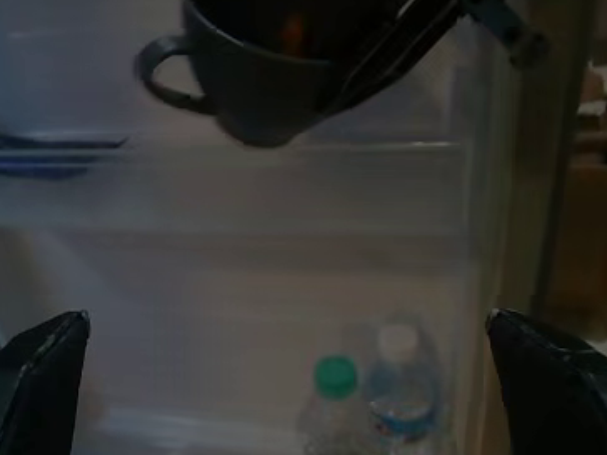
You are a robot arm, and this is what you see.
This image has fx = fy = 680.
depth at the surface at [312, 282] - 457 millimeters
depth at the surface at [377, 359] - 480 millimeters
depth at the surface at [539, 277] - 404 millimeters
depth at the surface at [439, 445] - 504 millimeters
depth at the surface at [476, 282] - 401 millimeters
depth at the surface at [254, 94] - 287 millimeters
